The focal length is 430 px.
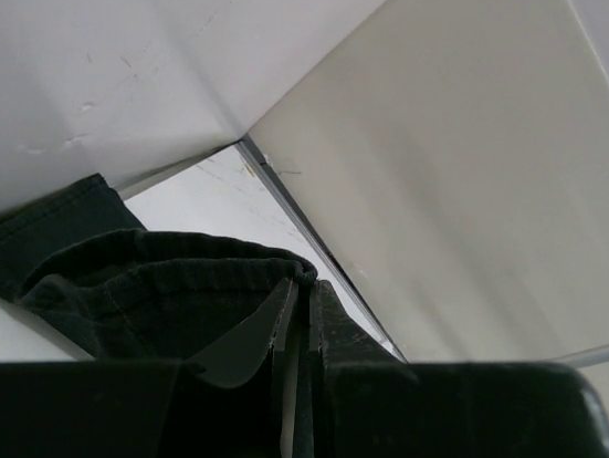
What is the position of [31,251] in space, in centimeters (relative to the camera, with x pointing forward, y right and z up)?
(47.1, -29.3, -2.5)

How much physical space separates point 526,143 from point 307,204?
1.381ft

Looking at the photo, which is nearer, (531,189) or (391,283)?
(531,189)

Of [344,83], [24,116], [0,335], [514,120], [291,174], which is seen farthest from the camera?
[291,174]

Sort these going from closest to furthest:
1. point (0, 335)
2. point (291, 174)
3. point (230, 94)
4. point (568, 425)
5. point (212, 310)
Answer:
point (568, 425), point (212, 310), point (0, 335), point (230, 94), point (291, 174)

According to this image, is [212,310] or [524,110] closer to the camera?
[212,310]

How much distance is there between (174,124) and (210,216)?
17.0 centimetres

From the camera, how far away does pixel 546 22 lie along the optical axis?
619mm

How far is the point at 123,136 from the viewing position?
509 mm

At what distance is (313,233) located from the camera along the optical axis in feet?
2.996

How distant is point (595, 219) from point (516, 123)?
0.697ft

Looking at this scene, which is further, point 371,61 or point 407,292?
point 407,292

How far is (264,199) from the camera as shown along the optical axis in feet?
2.744

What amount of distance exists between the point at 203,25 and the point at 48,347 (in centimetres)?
34.8

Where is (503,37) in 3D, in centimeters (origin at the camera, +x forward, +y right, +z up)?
(64.8, 30.2, 29.1)

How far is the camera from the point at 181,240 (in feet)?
0.549

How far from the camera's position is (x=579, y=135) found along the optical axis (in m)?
0.662

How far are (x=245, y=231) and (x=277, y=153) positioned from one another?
20.7cm

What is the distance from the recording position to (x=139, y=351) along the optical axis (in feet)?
0.518

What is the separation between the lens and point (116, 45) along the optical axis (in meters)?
0.338

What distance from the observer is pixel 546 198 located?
71.8 cm

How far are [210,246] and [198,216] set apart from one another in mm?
534

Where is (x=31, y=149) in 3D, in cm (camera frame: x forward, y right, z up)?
(40.2, -24.9, 7.2)
